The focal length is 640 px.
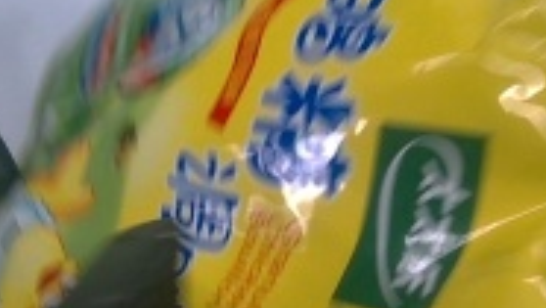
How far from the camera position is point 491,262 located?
0.075m

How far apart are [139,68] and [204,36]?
2.5cm

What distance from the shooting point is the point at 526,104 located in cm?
9.9

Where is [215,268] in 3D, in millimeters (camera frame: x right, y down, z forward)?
(-9, 18, 97)

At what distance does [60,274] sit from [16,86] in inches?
4.73

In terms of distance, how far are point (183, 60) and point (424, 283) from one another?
91 mm

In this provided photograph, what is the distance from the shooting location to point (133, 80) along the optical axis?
162 mm

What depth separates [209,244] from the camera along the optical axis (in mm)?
100

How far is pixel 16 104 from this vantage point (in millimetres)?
237

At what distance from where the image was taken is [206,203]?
0.393 feet

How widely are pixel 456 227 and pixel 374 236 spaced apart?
1.1 centimetres

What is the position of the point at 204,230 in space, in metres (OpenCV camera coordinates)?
(-0.011, 0.013, 0.106)

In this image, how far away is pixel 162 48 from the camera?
16.2 centimetres

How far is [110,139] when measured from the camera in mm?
156

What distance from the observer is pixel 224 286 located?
3.72 inches

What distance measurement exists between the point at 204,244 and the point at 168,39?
0.251 feet

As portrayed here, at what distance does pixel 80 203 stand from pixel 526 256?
11.0 centimetres

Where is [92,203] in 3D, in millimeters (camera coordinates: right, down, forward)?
(-41, 12, 151)
